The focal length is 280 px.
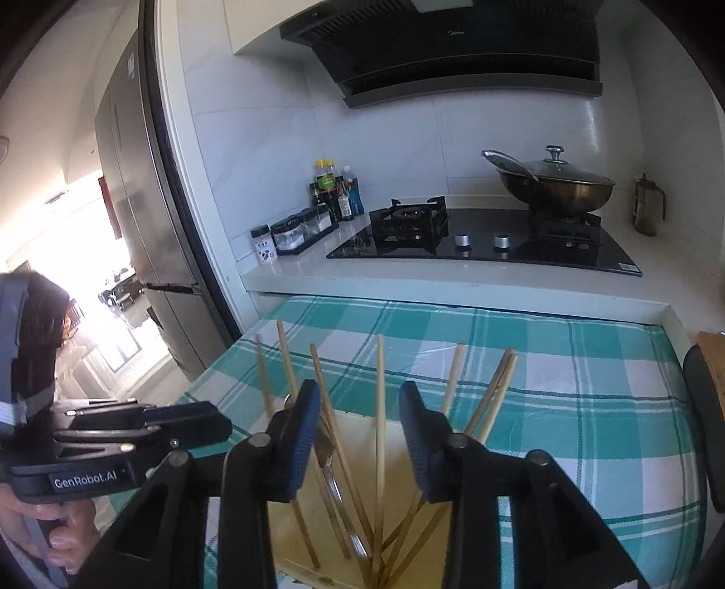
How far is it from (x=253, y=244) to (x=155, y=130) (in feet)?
1.553

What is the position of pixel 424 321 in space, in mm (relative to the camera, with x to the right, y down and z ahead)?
(116, 14, 476)

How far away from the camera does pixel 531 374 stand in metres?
0.323

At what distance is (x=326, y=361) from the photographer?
450 millimetres

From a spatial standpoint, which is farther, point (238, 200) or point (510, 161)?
point (238, 200)

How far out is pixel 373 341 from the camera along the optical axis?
46.5 cm

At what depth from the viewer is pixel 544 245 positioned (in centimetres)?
50.5

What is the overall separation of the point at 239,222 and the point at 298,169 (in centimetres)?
33.5

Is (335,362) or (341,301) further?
(341,301)

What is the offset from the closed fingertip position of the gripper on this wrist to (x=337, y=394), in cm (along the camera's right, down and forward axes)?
(-3.0, 7.9, 25.5)

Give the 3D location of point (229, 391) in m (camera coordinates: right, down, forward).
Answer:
(-0.221, 0.135, 0.431)

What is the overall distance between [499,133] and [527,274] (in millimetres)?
601

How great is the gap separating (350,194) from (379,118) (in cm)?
32.2

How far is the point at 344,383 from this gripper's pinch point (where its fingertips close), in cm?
28.2

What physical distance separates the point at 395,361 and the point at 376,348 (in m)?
0.048

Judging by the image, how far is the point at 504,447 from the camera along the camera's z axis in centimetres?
25.2

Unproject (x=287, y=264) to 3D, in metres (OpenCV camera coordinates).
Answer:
(-0.192, -0.132, 0.732)

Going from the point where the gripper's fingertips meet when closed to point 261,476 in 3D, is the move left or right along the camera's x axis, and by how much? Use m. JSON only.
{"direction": "left", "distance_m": 0.029}

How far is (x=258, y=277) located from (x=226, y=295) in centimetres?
11.3

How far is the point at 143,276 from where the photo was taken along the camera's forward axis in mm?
1111

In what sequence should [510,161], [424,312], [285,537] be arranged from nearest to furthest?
[285,537] → [510,161] → [424,312]

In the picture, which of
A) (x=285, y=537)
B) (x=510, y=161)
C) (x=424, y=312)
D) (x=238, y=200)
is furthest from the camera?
(x=238, y=200)

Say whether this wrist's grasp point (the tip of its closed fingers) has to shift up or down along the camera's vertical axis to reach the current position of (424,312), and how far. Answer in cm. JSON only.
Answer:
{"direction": "up", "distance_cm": 3.8}

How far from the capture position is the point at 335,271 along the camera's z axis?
616 mm

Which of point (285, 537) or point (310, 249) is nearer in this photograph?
point (285, 537)

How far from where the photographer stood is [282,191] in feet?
2.770

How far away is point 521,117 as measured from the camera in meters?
0.615
